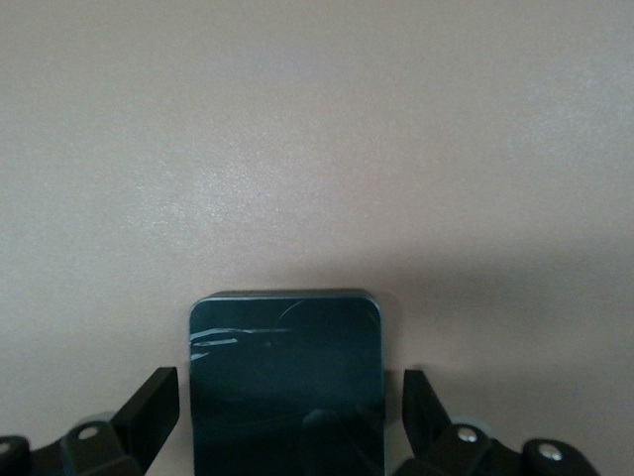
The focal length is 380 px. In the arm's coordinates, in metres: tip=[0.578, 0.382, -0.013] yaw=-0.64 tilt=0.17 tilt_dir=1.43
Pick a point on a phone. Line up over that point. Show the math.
Phone: at (287, 389)
Spot straight below the gripper: (294, 379)
Offset right in the picture ≈ 0.000 m
Offset up in the picture ≈ 0.003 m
Picture right, in the arm's axes = (cos(yaw), sin(yaw)) = (cos(-0.64), sin(-0.64)) = (0.802, -0.597)
Picture up, in the arm's axes = (-sin(yaw), cos(yaw)) = (0.597, 0.802)
Move = offset right · picture right + offset up · picture up = 0.000 · (0.802, -0.597) + 0.003 · (0.597, 0.802) = (0.002, 0.002) m
Goal = tip + move = (0.578, 0.382) + (0.002, 0.002) = (0.580, 0.384) m
Distance to move = √(0.002² + 0.002²) = 0.003 m
Lined up before moving (within 0.02 m)? 0.003 < 0.02, so yes
